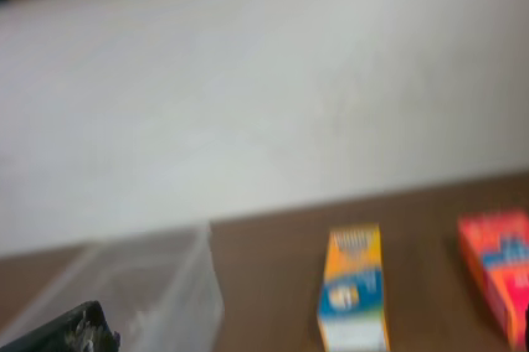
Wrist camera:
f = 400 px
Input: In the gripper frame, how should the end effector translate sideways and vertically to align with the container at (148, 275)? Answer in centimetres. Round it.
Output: In gripper coordinates, pointing the fingers straight at the container at (148, 275) calls for a shift of 17 cm to the left and 21 cm down.
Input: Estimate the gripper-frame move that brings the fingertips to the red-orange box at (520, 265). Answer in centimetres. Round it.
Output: Move the gripper 19 cm to the right, 15 cm down and 22 cm forward.
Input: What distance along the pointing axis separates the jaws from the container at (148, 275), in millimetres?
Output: 282 mm more.
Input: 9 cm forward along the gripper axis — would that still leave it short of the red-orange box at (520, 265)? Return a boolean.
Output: True
